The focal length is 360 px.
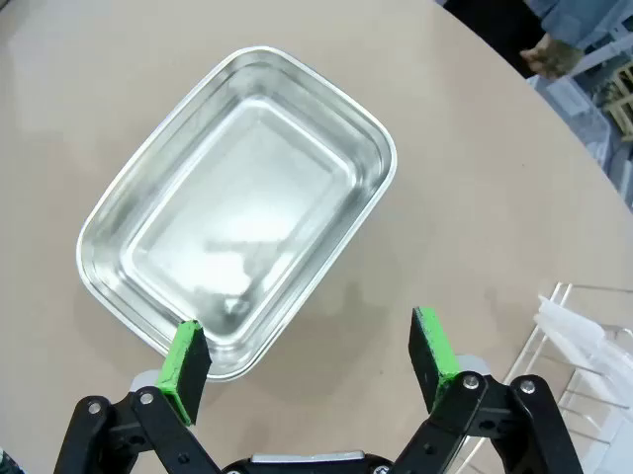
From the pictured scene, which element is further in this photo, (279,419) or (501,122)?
(501,122)

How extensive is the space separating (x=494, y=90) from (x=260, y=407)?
352 mm

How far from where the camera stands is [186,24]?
271 mm

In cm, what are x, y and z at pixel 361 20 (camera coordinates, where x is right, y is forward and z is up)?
(3.9, 29.4, 21.2)

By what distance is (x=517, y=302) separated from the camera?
0.279 m

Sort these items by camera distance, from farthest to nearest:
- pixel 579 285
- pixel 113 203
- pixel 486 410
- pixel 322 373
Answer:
pixel 579 285 > pixel 322 373 > pixel 113 203 > pixel 486 410

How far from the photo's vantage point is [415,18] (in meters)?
0.305

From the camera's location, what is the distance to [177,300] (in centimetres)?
23.8

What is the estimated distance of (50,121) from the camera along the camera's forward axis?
0.243 m

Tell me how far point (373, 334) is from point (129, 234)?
0.640 feet

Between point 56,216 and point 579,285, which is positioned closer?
point 56,216

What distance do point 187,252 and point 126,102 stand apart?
0.142 metres

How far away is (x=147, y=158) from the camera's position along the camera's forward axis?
0.219 m

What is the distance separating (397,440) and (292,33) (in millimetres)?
354

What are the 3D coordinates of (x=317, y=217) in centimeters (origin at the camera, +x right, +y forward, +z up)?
(-0.2, 26.0, 1.9)

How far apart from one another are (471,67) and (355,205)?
200 mm

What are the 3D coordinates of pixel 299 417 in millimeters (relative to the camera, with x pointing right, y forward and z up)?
(-15, 239, -126)

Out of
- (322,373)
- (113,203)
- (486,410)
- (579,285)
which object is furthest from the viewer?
(579,285)

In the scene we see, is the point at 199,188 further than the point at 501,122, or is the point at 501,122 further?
the point at 501,122

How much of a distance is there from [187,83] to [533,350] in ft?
1.254

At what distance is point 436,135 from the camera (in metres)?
0.285

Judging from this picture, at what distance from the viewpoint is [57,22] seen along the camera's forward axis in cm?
25.4

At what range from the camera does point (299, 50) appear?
27.9 centimetres
